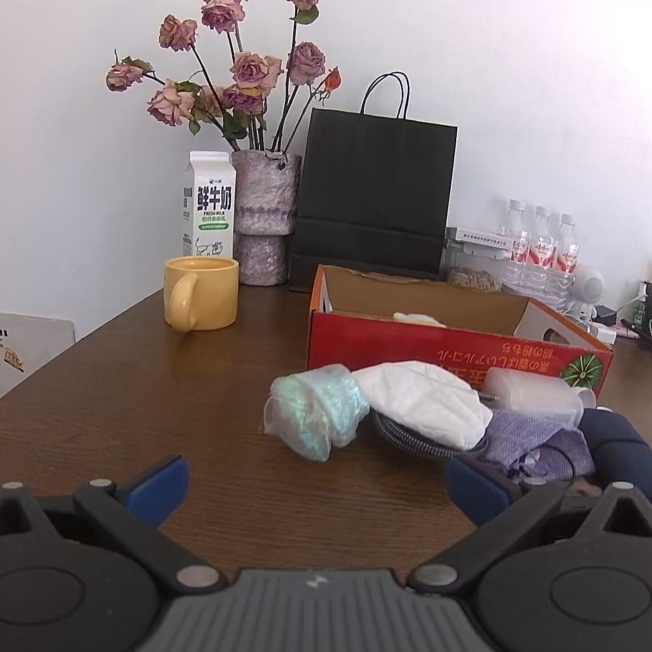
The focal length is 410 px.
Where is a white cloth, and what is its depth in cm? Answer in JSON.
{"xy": [424, 401], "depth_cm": 29.0}
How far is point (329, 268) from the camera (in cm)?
55.8
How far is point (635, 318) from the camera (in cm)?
74.3
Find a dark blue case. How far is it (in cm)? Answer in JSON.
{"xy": [631, 457], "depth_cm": 24.6}
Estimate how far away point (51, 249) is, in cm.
81.7
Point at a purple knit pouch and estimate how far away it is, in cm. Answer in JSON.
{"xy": [532, 440], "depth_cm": 26.0}
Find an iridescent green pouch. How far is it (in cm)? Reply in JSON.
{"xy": [318, 410], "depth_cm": 25.3}
